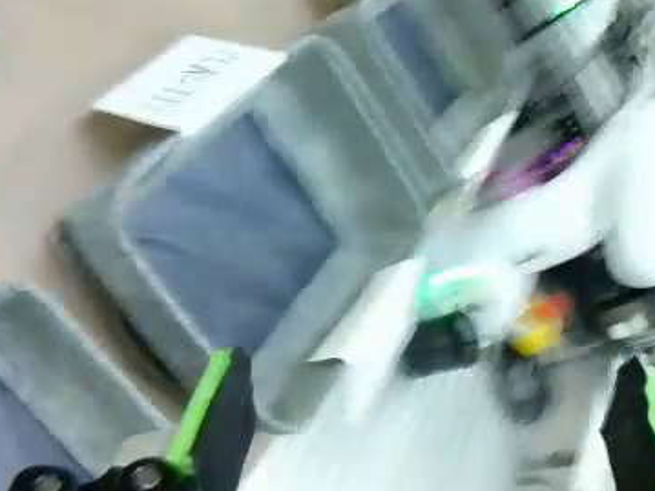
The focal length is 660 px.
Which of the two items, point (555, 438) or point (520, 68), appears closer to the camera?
point (520, 68)

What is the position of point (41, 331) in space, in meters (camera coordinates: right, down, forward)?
(-0.185, 0.056, 0.399)

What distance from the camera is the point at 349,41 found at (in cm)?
64.2

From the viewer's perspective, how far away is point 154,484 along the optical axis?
0.098 meters

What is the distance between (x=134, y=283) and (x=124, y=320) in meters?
0.071

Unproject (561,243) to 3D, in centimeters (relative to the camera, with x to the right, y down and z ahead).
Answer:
(31.3, -0.1, 85.2)

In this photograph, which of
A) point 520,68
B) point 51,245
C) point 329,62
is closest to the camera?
point 51,245

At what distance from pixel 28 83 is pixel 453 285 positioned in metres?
0.654

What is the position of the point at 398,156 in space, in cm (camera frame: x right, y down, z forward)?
(6.7, -8.4, 61.9)

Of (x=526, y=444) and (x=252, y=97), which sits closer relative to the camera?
(x=252, y=97)

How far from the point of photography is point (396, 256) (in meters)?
0.630

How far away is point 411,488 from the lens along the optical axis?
849 mm

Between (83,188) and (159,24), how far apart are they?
0.186 m

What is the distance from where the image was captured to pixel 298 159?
64.1cm

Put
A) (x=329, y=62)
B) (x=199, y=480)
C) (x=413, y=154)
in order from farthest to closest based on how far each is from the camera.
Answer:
(x=413, y=154), (x=329, y=62), (x=199, y=480)

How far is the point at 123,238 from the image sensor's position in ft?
1.313

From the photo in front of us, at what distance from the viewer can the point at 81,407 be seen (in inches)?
16.73

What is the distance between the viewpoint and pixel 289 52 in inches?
21.44

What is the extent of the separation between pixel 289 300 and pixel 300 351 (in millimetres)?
56

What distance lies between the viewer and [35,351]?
0.415 meters

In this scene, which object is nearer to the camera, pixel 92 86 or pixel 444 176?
pixel 92 86

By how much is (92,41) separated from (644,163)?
2.120 ft

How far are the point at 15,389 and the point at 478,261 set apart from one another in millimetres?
664
